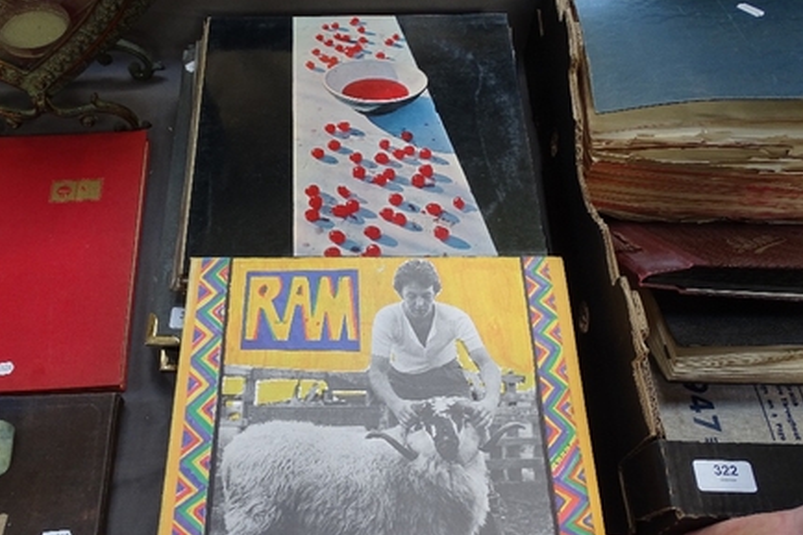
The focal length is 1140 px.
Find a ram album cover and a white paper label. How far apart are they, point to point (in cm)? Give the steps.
Ram album cover: at (382, 469), depth ≈ 83.9 cm
White paper label: at (724, 476), depth ≈ 83.6 cm
Difference in the image plane ≈ 25.1 cm
Depth difference = 83.9 - 83.6 = 0.3 cm
Straight-line distance = √(difference in the image plane² + depth difference²) = √(25.1² + 0.3²) = 25.1 cm
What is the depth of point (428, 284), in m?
0.912
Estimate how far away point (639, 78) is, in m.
0.918
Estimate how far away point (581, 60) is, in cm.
95.9
